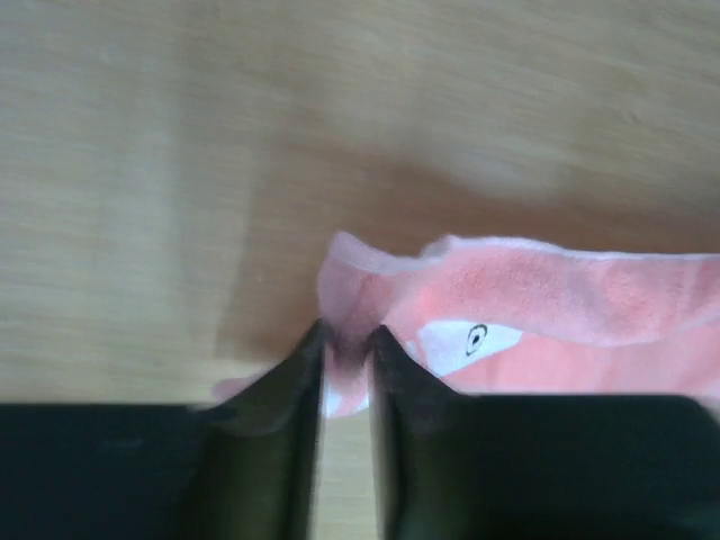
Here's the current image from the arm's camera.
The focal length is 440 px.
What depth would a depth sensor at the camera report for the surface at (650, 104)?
about 11.4 inches
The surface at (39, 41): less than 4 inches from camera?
no
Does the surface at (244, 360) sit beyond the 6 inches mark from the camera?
yes
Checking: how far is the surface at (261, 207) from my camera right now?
about 11.2 inches
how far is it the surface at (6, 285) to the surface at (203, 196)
about 5.6 inches
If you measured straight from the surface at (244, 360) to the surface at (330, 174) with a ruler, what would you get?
about 6.0 inches
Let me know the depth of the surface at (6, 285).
about 11.1 inches
